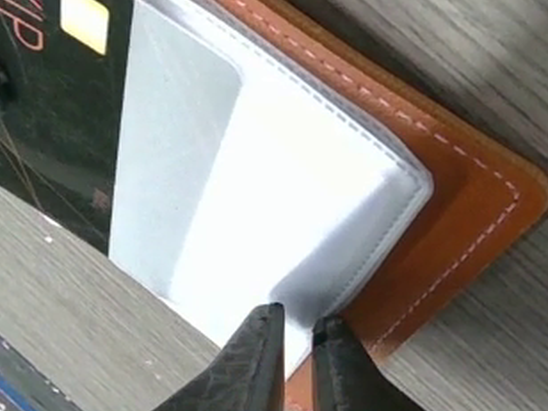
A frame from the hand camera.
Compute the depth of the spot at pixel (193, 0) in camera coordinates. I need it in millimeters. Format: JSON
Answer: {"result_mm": 110}
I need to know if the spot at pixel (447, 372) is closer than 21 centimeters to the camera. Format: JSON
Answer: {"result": true}
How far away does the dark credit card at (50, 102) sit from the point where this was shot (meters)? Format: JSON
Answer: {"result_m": 0.143}
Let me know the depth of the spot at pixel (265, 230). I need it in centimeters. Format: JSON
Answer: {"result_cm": 13.2}
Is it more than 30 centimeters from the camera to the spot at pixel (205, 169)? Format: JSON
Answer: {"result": false}
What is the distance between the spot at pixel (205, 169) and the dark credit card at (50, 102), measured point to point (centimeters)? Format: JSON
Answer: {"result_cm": 3.4}
